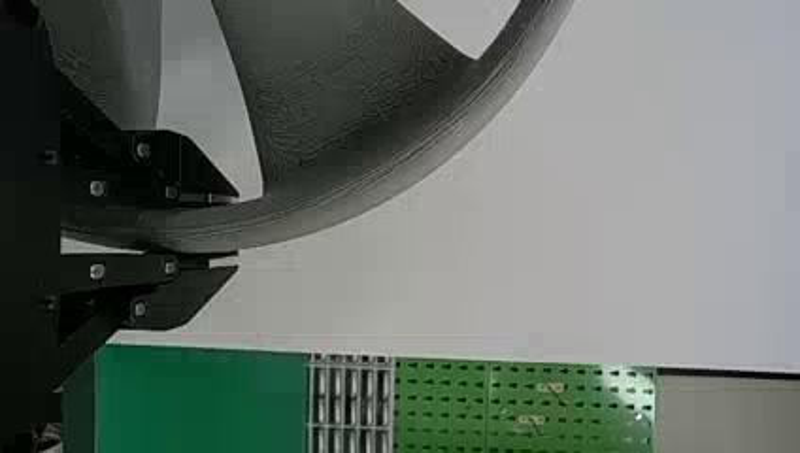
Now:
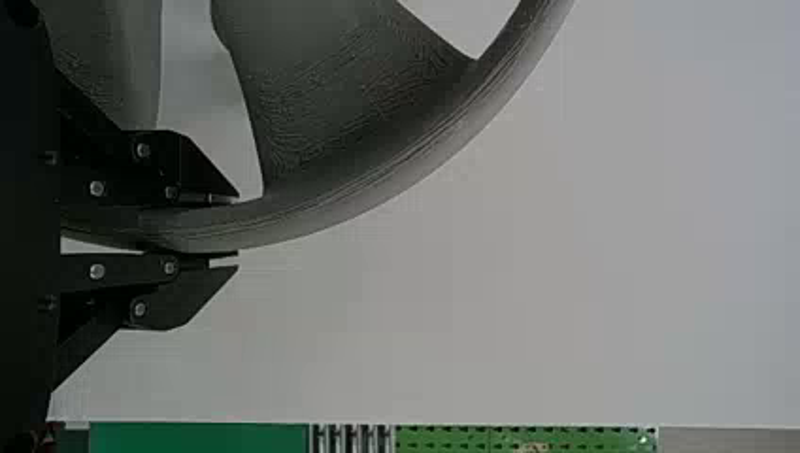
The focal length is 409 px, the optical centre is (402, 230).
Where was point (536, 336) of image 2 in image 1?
[533, 274]
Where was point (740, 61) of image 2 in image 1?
[754, 0]
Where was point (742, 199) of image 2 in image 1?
[746, 143]
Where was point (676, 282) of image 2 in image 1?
[675, 224]
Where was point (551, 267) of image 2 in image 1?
[550, 205]
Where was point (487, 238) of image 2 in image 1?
[487, 175]
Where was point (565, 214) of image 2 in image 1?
[566, 153]
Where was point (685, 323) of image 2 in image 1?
[682, 266]
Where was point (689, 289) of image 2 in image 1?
[688, 232]
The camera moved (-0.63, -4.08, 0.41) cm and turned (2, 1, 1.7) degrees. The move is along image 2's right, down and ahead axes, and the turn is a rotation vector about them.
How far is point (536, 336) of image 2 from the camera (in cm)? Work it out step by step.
Same point in image 1: (533, 274)
Lens distortion: small
Corrected for the turn = (533, 274) rotated by (-2, -1, -1.7) degrees = (527, 284)
Shift in y = 284 - 336 = -52 px
Pixels from centre = 284 - 230 = 54 px
Depth = (focal length * move down - pixels from centre * move ahead) / shift = (409 * (-4.08) - 54 * 0.41) / (-52) = (-1668.72 - 22.14) / (-52) = -1690.86 / (-52) = 32.5 cm
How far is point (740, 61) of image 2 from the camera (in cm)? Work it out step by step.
Same point in image 1: (754, 0)
Lens distortion: small
Corrected for the turn = (754, 0) rotated by (-2, -1, -1.7) degrees = (729, 12)
Shift in y = 12 - 61 = -49 px
Pixels from centre = 12 - 230 = -218 px
Depth = (focal length * move down - pixels from centre * move ahead) / shift = (409 * (-4.08) - (-218) * 0.41) / (-49) = (-1668.72 - (-89.38)) / (-49) = -1579.34 / (-49) = 32.2 cm
